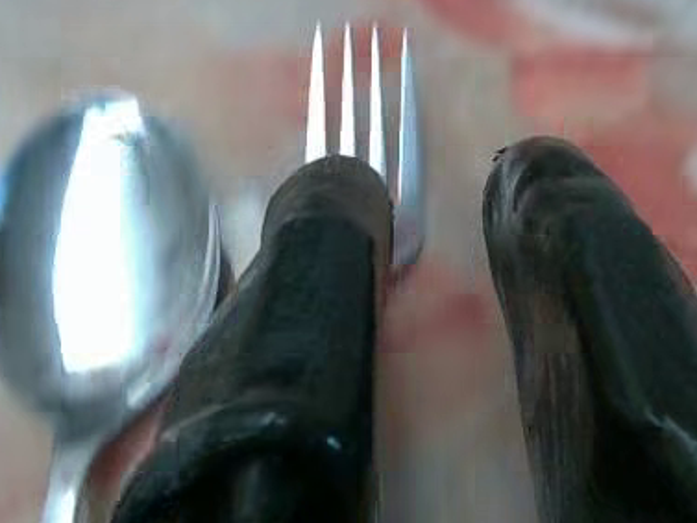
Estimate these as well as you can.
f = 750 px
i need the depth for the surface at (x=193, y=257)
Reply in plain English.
I'd say 12 cm.
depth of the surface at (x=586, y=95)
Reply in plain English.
It's 16 cm away.
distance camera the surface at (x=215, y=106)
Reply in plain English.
I'd estimate 15 cm.
